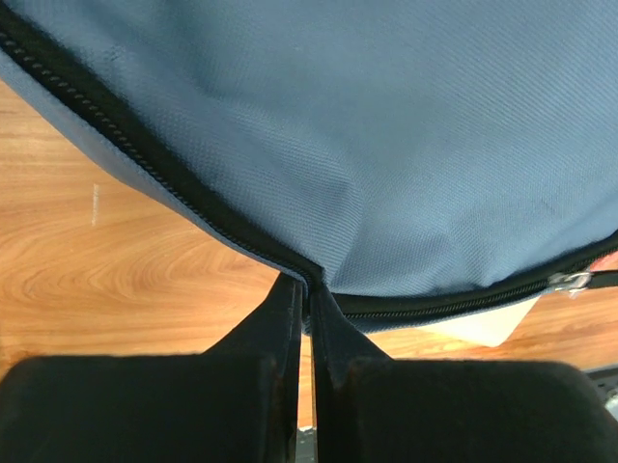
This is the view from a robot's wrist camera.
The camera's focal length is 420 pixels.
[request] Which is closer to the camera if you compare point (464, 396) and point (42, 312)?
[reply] point (464, 396)
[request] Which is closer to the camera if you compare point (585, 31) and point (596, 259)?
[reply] point (585, 31)
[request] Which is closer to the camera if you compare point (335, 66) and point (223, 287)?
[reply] point (335, 66)
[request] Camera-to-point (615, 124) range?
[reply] about 14.7 cm
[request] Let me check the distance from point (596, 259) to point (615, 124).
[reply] about 6.2 cm
